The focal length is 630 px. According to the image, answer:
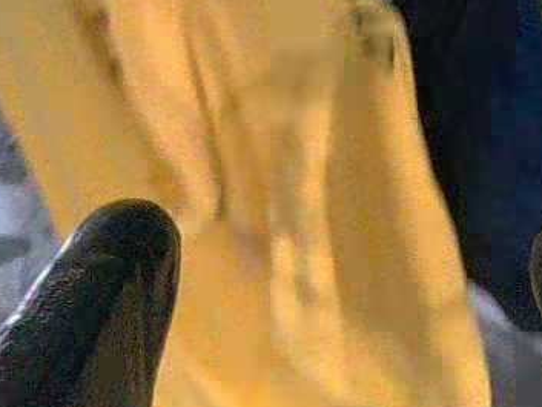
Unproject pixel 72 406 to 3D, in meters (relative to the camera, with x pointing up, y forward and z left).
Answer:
(-0.020, 0.063, 0.020)

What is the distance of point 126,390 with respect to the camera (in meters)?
0.077

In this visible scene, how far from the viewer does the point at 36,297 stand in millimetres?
75

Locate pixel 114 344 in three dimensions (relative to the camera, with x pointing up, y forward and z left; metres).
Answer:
(-0.016, 0.072, 0.018)

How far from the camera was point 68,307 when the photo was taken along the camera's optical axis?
7.1cm

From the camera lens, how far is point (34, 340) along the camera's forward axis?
66 millimetres

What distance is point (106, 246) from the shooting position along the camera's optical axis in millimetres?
83

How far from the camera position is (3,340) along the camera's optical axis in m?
0.068

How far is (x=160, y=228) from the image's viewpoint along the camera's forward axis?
93 mm

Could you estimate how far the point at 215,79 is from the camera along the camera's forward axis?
1.066 ft

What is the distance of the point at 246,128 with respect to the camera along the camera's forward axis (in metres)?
0.334

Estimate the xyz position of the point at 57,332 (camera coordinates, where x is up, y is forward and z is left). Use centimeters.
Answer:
(-1.4, 6.7, 2.2)
